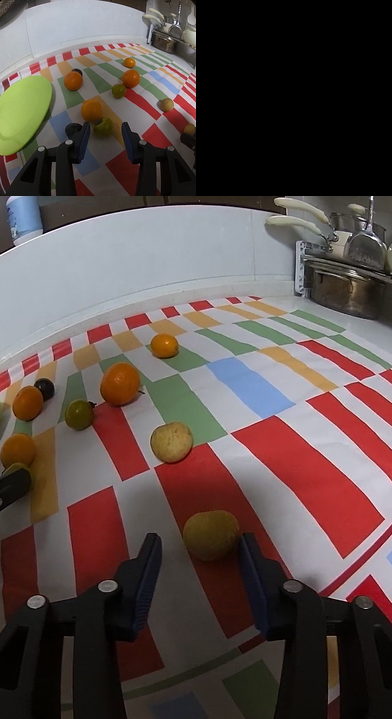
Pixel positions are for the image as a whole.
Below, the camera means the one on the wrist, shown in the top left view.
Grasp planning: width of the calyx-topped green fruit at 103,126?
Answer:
Approximately 2.5 centimetres
